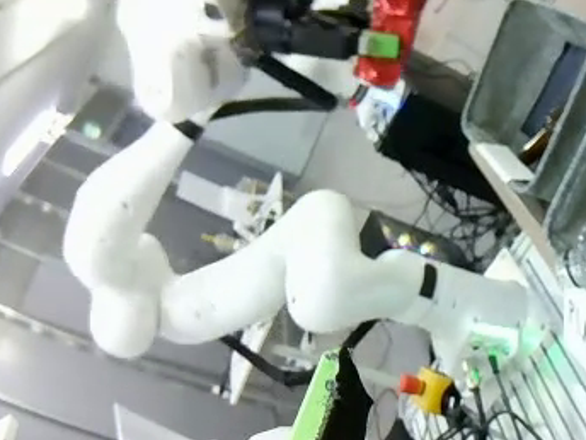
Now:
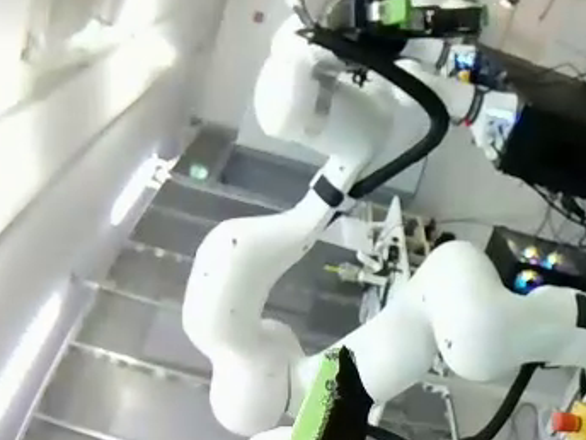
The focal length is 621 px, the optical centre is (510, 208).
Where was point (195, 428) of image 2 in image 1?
[65, 385]
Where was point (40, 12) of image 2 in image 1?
out of view
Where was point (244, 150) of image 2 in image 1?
[136, 112]
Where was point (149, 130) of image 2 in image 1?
[50, 82]
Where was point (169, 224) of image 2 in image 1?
[58, 179]
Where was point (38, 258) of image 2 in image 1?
out of view
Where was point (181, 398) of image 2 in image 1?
[54, 354]
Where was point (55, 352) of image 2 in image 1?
out of view
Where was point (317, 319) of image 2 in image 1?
hidden
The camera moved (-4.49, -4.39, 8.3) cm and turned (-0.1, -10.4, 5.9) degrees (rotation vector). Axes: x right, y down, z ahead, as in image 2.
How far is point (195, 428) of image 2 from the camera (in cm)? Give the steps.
In image 1: (65, 385)
Lens distortion: too large to triangulate
Depth ≈ 295.9 cm
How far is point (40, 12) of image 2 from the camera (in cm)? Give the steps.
In image 1: out of view, so can't triangulate
Depth ≈ 226.6 cm
